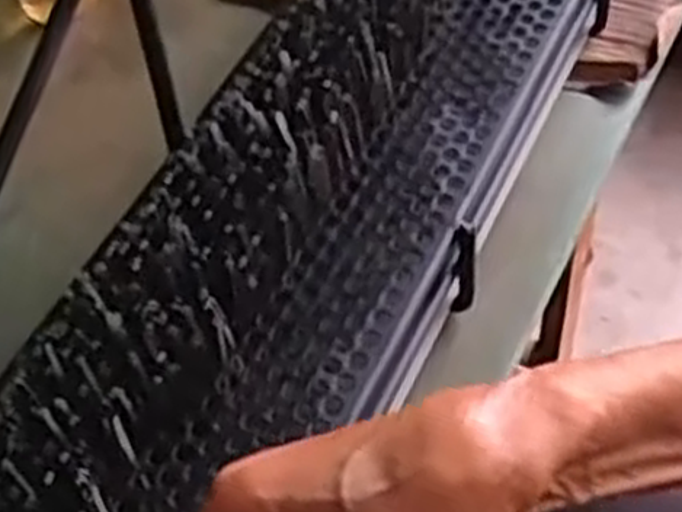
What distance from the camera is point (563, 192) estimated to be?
0.611 m

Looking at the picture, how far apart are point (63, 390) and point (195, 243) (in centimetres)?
8.4

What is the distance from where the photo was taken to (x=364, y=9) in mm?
581

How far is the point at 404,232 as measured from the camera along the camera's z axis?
0.517 m

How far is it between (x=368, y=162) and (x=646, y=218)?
0.985 meters

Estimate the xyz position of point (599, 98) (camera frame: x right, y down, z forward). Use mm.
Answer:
(149, -91, 661)

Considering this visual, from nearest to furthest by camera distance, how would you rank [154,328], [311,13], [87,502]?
[87,502]
[154,328]
[311,13]

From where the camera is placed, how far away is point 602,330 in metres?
1.308

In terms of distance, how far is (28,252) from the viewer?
1.993ft

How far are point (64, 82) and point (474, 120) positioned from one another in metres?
0.280

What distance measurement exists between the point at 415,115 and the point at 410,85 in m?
0.018

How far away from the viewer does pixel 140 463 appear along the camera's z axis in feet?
1.465

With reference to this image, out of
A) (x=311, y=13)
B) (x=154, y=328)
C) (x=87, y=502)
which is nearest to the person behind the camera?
(x=87, y=502)

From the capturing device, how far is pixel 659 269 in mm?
1355

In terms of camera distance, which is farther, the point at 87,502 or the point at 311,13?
the point at 311,13

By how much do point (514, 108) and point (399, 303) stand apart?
0.131 meters

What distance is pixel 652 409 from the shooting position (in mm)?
339

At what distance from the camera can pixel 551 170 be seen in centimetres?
62.0

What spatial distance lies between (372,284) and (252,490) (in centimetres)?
18.8

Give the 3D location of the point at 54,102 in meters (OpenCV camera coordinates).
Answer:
(-0.175, -0.094, 0.702)

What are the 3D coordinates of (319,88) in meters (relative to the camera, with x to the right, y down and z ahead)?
(-0.010, -0.080, 0.546)
